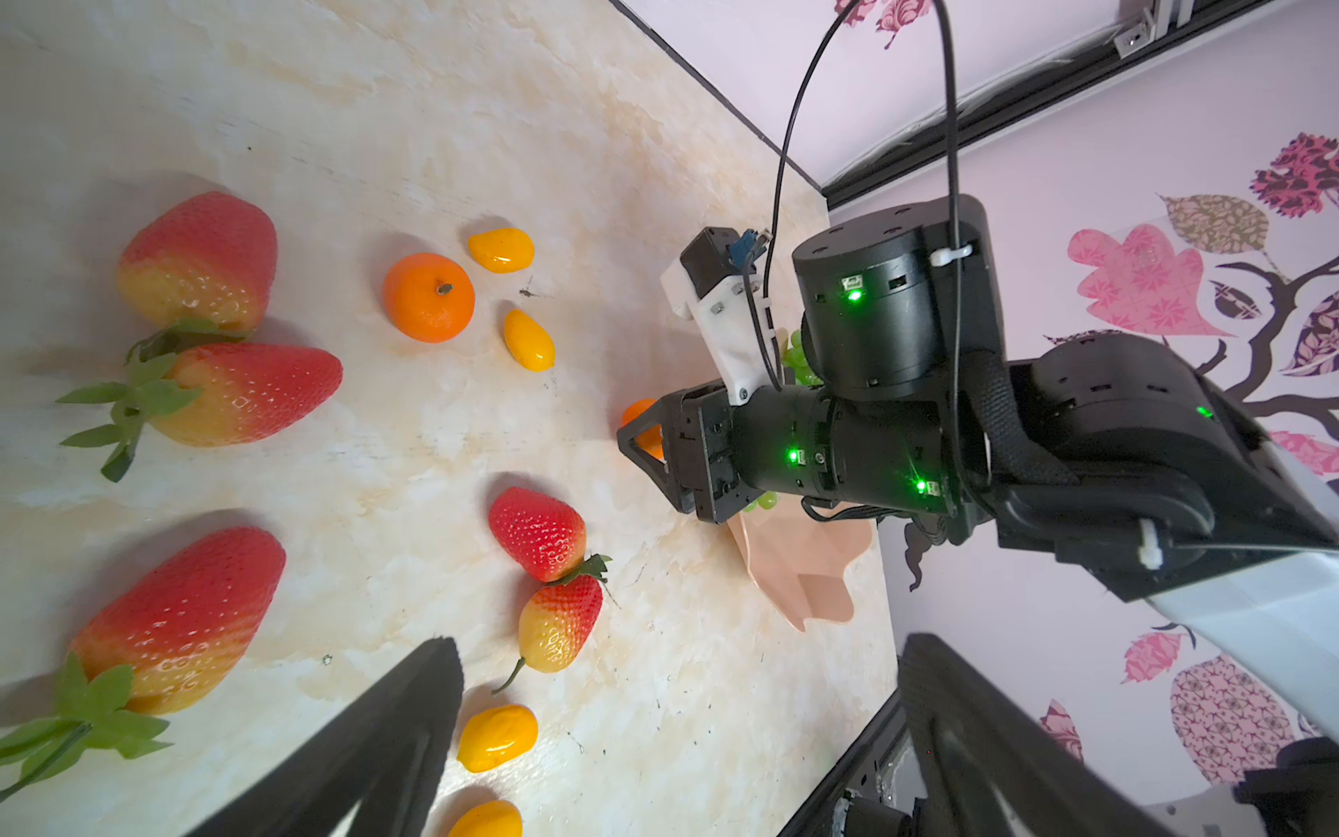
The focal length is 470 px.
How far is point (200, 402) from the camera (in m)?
0.16
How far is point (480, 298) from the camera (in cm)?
27.9
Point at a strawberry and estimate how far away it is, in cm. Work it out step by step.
Position in the image: (197, 263)
Endpoints: (192, 317), (203, 193)
Size in the image = √((203 − 192)² + (317 − 193)²) = 124 px
Actual size ≈ 4.8 cm
Distance = focal length × actual size ÷ size in the image = 470 × 4.8 ÷ 124 = 18.2 cm
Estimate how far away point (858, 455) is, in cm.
21.3
